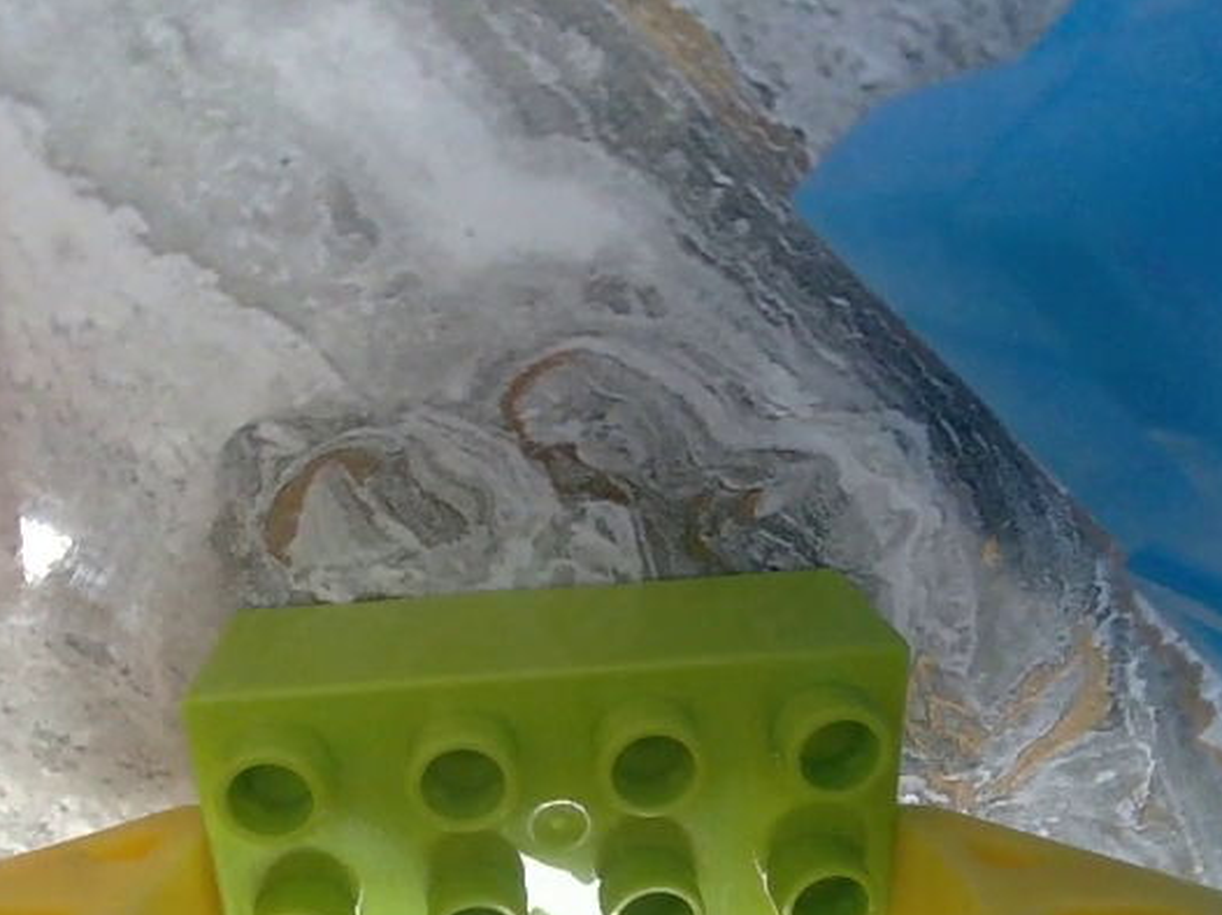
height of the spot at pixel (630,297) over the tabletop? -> 0.0 centimetres
